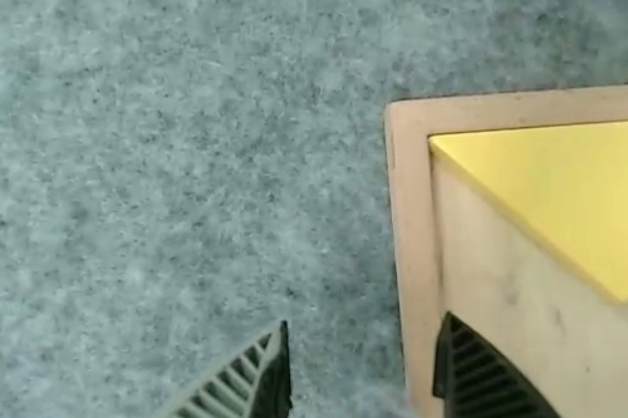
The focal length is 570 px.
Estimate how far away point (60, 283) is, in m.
0.159
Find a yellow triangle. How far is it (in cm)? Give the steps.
Position in the image: (607, 192)
Edges: (590, 125), (601, 291)
Size in pixels = √((601 − 590)² + (291 − 125)²) = 166 px
Actual size ≈ 4.5 cm
Depth = focal length × actual size / size in pixels = 570 × 4.5 / 166 = 15.5 cm
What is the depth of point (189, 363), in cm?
15.8
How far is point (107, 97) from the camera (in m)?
0.160
